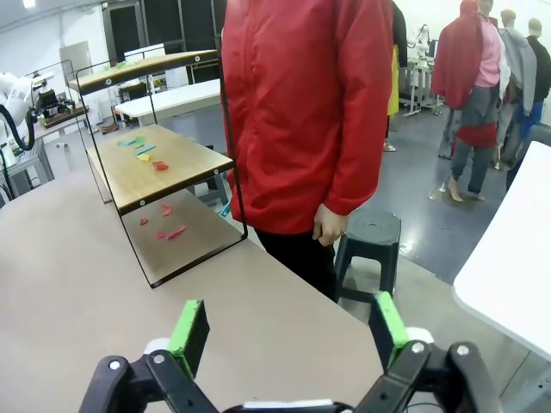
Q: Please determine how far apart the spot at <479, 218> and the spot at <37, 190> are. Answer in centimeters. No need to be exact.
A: 259 centimeters
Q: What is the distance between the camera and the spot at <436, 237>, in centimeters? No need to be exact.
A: 182 centimeters
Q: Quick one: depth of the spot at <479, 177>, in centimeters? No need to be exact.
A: 200 centimeters
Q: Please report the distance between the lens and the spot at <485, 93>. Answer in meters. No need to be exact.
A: 1.67 meters
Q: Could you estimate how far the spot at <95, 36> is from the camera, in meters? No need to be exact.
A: 4.30 meters
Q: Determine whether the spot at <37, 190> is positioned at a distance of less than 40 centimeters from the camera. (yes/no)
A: no
